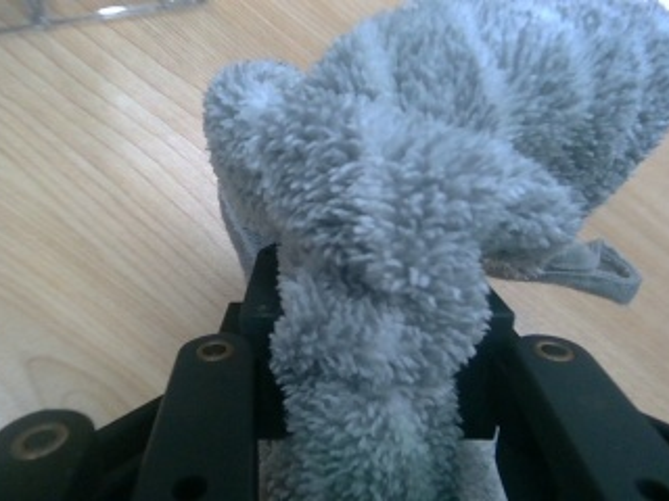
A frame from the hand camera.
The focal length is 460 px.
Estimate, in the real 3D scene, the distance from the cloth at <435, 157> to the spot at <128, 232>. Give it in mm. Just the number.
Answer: 153
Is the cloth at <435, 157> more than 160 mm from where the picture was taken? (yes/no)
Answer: no
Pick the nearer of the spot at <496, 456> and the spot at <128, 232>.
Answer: spot at <496, 456>
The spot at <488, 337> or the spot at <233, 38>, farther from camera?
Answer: spot at <233, 38>
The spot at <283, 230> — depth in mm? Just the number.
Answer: 76
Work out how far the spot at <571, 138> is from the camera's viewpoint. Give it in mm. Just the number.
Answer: 80
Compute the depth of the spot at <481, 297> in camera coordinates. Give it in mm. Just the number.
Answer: 71
